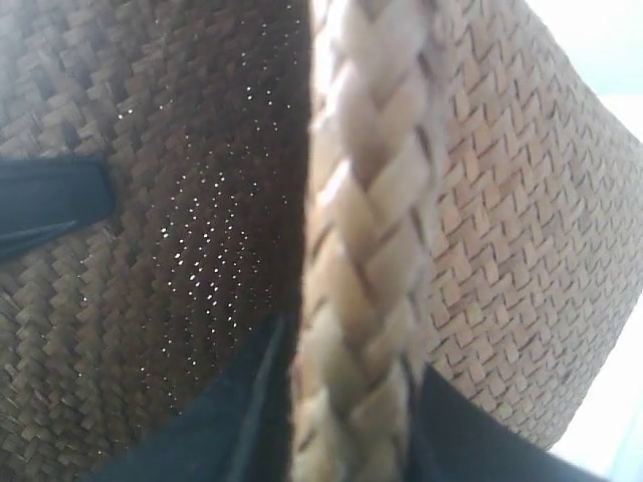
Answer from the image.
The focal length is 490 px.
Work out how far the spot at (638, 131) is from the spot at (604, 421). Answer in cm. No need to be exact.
38
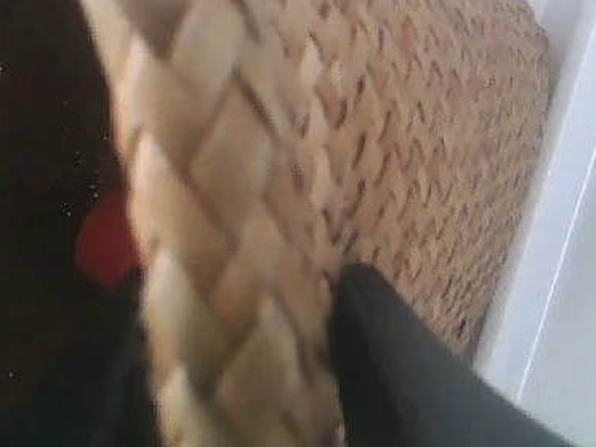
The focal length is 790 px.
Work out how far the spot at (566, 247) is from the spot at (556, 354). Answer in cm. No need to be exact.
4
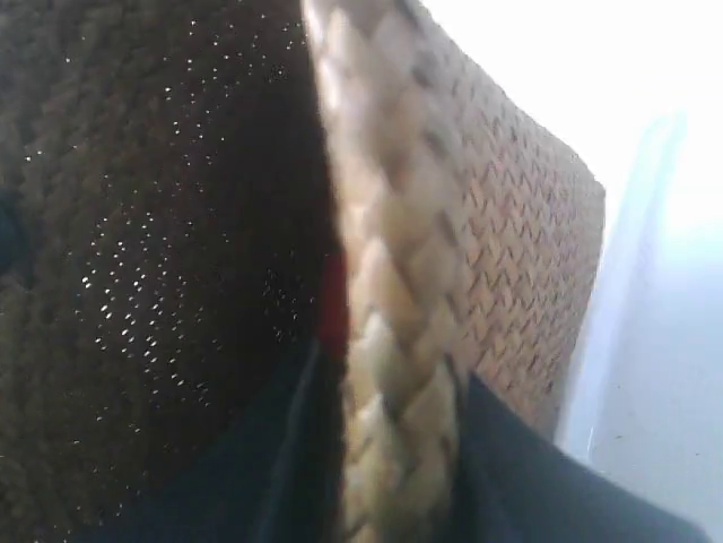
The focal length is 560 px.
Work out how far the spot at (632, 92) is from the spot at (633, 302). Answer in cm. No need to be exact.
20
